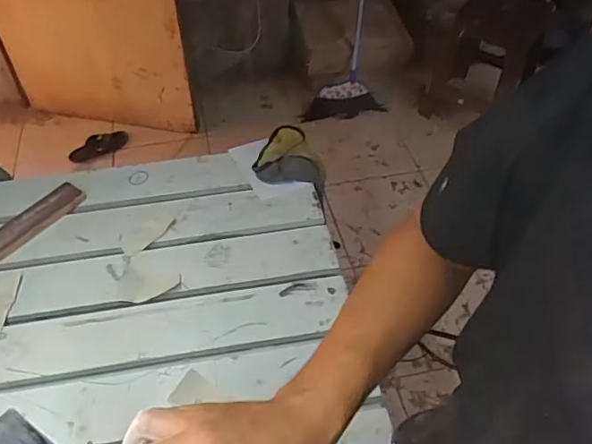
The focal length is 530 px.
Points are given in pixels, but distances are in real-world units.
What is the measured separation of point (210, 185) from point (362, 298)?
21.05 inches

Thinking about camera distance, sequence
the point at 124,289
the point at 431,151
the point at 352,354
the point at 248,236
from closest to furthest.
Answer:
the point at 352,354 < the point at 124,289 < the point at 248,236 < the point at 431,151

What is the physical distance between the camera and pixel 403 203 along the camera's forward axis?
6.494 ft

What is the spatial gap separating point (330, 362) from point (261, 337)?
13.30 inches

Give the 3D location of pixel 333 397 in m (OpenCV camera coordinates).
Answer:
(0.028, 0.130, 0.393)

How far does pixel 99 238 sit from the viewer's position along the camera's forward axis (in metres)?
0.84

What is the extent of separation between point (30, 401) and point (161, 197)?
38.3 cm

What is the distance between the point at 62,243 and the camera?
82.4 cm

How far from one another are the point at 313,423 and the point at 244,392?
12.87 inches

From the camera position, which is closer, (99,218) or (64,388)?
(64,388)

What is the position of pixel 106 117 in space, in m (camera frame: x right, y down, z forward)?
(-0.794, -0.437, 2.170)

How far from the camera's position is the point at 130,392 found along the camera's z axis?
2.219 feet

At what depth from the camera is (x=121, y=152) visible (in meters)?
2.11

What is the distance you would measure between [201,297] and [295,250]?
167 mm

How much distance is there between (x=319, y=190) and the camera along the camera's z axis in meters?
0.94

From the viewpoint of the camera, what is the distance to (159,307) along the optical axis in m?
0.76

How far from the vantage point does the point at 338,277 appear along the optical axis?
79.4cm

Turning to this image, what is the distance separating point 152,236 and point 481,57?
182.0cm

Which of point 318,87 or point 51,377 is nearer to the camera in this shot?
point 51,377

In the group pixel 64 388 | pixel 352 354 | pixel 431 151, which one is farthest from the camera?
pixel 431 151

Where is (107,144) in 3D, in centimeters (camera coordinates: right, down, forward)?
(-76.9, -31.6, 211.1)

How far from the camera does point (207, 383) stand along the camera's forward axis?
68.8 cm
